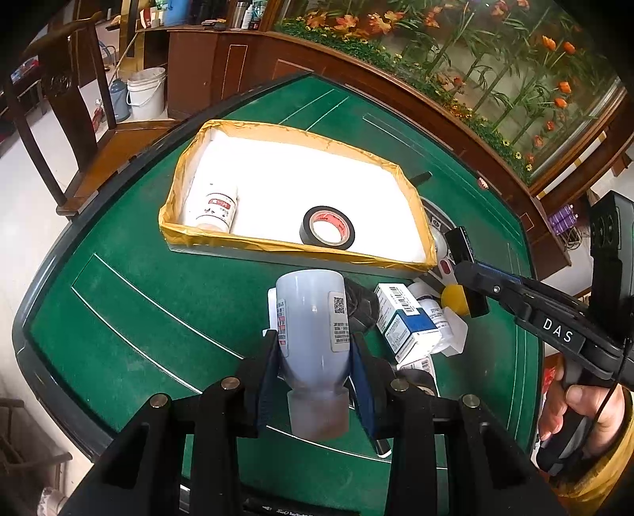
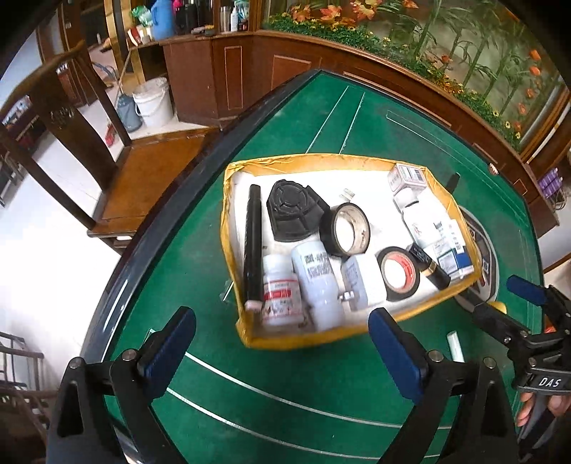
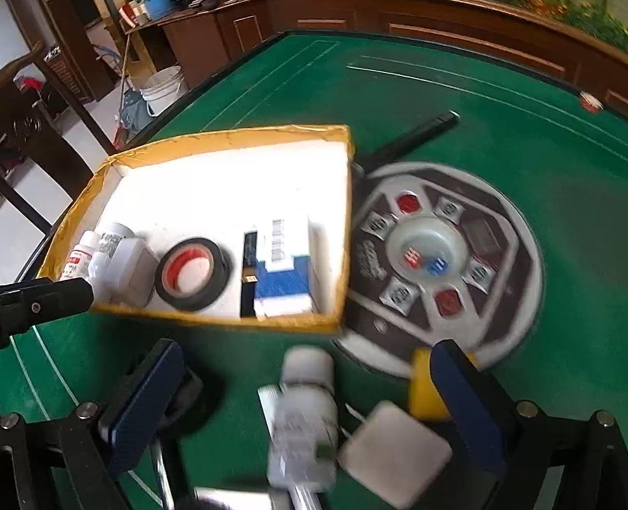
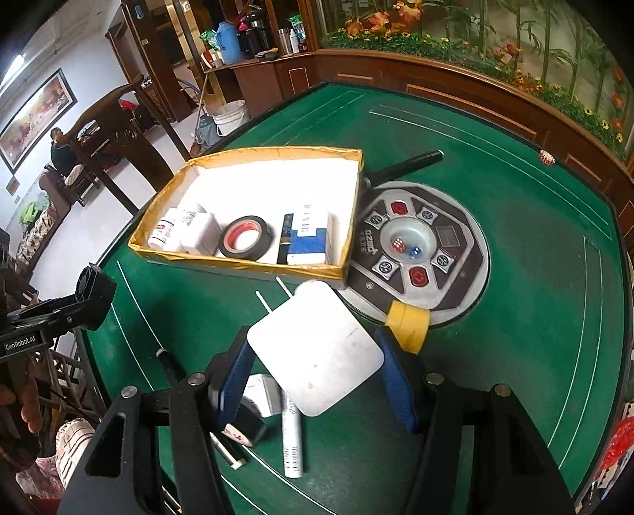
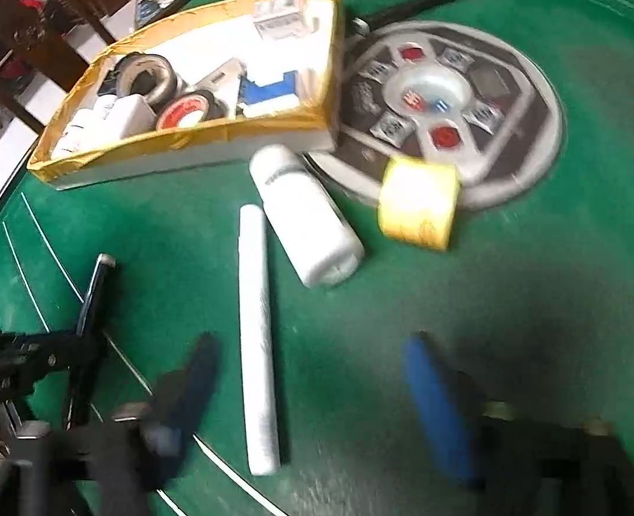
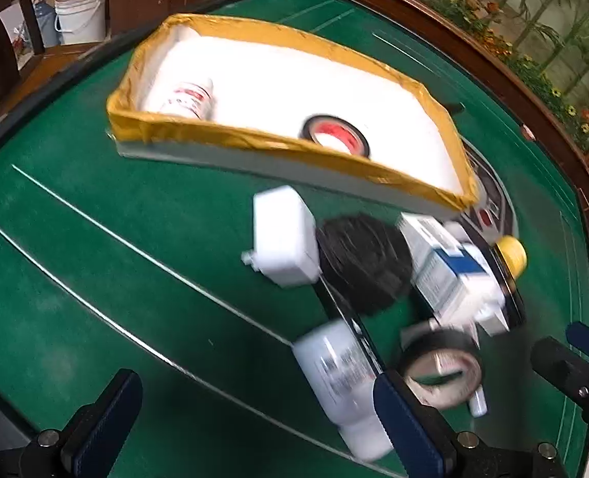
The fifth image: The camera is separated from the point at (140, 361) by 20 cm.
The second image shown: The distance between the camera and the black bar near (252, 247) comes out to 19 cm.
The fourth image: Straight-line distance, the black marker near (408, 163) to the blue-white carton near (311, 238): 19 cm.
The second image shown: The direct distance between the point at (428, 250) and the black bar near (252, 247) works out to 21 cm.
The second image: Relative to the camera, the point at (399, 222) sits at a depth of 26 cm.
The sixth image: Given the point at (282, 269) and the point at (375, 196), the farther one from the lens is the point at (375, 196).
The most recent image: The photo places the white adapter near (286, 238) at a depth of 17 cm.
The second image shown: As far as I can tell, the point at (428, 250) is 23 cm from the camera.
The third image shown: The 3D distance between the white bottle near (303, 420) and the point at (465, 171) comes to 25 cm.
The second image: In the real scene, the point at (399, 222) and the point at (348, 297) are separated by 14 cm, point to point.
